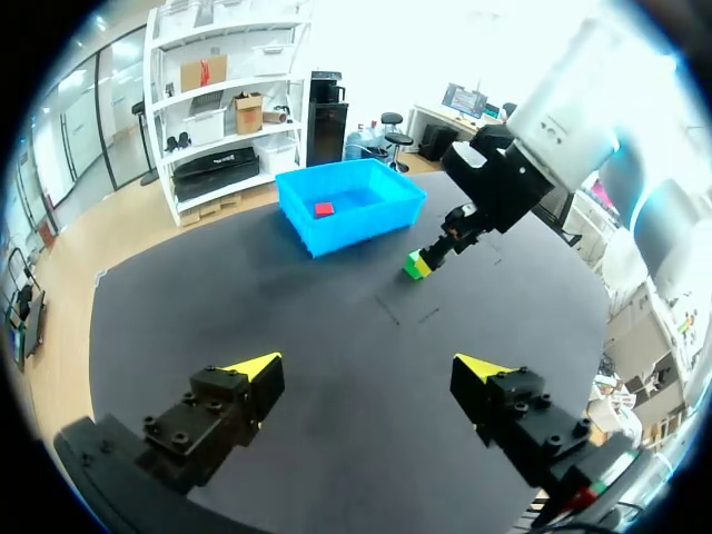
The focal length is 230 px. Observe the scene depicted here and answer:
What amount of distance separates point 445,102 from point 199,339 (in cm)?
308.7

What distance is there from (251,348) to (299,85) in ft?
6.568

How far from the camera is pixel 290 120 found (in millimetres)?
1446

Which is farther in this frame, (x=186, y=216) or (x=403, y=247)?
(x=186, y=216)

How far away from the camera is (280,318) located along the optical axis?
0.277 meters

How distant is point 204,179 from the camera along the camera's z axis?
1.316m

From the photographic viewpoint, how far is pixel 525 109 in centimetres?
13.0

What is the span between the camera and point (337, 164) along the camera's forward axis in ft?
1.406

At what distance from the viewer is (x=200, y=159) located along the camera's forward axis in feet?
4.337

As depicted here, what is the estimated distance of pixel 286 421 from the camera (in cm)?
19.8

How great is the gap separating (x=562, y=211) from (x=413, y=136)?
2.044 m

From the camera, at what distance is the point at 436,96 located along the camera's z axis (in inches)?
87.03

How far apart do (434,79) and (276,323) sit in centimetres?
310.3

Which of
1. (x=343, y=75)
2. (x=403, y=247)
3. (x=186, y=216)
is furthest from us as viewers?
(x=343, y=75)

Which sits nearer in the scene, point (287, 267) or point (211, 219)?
point (287, 267)

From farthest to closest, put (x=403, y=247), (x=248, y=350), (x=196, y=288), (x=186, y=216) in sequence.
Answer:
(x=186, y=216) → (x=403, y=247) → (x=196, y=288) → (x=248, y=350)

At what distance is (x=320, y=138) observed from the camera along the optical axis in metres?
1.753

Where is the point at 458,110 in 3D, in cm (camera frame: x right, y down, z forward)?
(108.6, -190.2, 212.0)

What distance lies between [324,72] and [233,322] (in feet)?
6.897

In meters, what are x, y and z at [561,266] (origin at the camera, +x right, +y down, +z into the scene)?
(0.516, -0.015, 0.462)

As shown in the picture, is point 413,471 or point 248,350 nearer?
point 413,471

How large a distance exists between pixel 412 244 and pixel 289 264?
21.1cm

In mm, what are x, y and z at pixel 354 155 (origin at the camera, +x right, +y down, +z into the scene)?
(-117, -1113, 2033)
